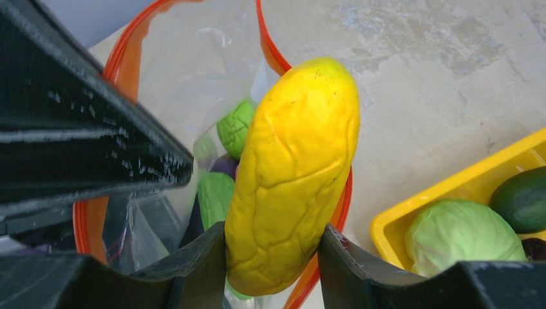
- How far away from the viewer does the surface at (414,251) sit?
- 27.1 centimetres.
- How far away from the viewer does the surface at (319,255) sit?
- 13.2 centimetres.
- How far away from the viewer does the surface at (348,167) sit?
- 10.4 centimetres.
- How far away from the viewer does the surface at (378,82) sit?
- 37.7 centimetres.
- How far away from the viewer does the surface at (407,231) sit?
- 28.8 centimetres.
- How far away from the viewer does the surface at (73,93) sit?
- 8.5 centimetres.
